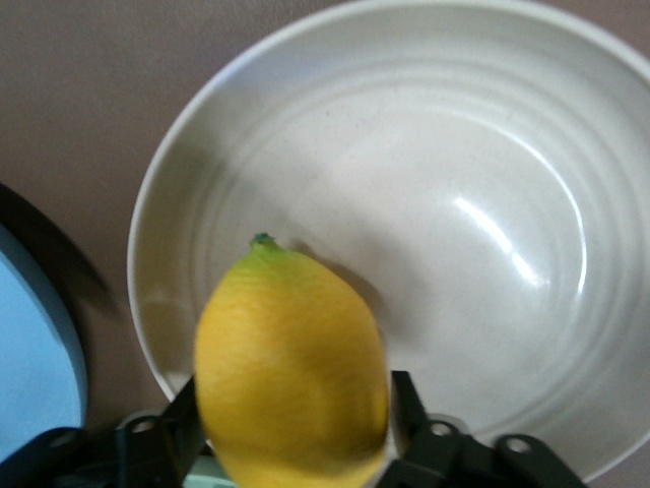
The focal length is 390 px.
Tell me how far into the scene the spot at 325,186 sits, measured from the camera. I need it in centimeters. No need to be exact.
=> I'd say 14 cm.
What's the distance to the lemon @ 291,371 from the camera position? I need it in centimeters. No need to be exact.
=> It's 11 cm away.
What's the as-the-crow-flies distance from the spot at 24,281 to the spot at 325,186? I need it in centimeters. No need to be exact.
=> Somewhere around 11 cm.
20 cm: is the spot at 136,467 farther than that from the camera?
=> No.
